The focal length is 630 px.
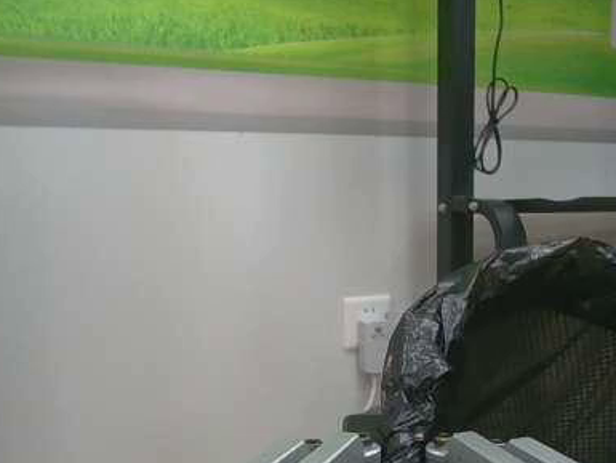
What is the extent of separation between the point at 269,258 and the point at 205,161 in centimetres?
17.1

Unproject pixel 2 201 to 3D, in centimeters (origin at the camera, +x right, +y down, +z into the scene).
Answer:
(-39.0, -3.7, 84.7)

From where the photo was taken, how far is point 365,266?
102.0 centimetres

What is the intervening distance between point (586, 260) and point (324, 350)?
0.78 m

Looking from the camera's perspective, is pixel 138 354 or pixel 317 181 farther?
pixel 317 181

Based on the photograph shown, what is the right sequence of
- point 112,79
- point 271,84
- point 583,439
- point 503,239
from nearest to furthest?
point 583,439 → point 503,239 → point 112,79 → point 271,84

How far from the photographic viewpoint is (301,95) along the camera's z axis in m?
0.98

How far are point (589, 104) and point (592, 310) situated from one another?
3.365 feet

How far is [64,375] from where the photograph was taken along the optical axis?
2.878 feet

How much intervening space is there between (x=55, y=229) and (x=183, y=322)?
8.37 inches

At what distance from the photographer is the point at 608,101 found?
117.7 centimetres

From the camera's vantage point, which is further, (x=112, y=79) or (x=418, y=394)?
(x=112, y=79)

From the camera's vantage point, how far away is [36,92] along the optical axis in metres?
0.86

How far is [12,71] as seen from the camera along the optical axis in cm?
84.7

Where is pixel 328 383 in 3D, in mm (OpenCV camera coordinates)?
(35, 247, 1006)

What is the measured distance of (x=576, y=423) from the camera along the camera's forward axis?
260 mm

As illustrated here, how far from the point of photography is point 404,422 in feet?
0.61

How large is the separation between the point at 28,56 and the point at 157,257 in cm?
30.2

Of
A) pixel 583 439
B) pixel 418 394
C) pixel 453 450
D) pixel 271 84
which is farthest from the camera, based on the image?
pixel 271 84

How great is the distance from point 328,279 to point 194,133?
29.9 centimetres

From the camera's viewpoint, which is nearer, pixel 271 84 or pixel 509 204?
pixel 509 204

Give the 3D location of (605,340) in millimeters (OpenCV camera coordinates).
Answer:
(132, 48, 266)

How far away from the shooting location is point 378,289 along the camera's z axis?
3.375ft
